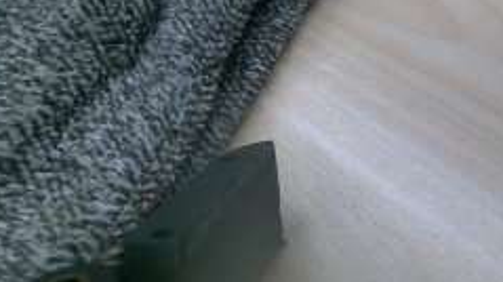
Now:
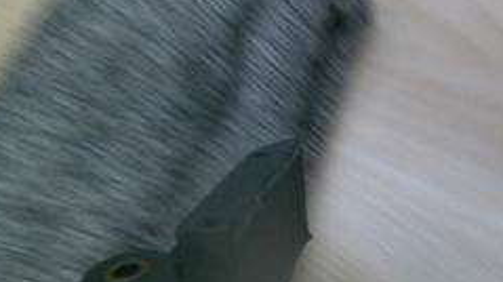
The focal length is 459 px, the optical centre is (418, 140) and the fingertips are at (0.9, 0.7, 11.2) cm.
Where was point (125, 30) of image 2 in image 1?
out of view
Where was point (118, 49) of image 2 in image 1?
out of view
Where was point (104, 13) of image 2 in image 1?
out of view
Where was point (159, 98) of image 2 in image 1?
[58, 16]
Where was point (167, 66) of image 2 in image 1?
out of view
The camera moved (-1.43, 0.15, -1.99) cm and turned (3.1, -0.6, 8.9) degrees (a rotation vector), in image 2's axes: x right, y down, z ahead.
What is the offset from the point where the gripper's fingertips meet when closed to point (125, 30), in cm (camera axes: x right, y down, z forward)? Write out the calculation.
Same point in image 1: out of view, so can't triangulate
Depth ≈ 14.1 cm
Right of the camera = (x - centre x) * depth / focal length = (125 - 418) * 14.1 / 459 = -9.0 cm
Down from the camera = (y - centre y) * depth / focal length = (30 - 140) * 14.1 / 459 = -3.4 cm
Offset = (right, down, depth) - fingertips = (-9.0, -3.4, 14.1) - (0.9, 0.7, 11.2) = (-9.9, -4.1, 2.9) cm
If I closed now, would that point be between the fingertips? no
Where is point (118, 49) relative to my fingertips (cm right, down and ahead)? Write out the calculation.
Same point in image 1: out of view, so can't triangulate
Depth ≈ 13.9 cm
Right of the camera = (x - centre x) * depth / focal length = (118 - 418) * 13.9 / 459 = -9.1 cm
Down from the camera = (y - centre y) * depth / focal length = (49 - 140) * 13.9 / 459 = -2.8 cm
Offset = (right, down, depth) - fingertips = (-9.1, -2.8, 13.9) - (0.9, 0.7, 11.2) = (-10.0, -3.5, 2.7) cm
If I closed now, would that point be between the fingertips? no
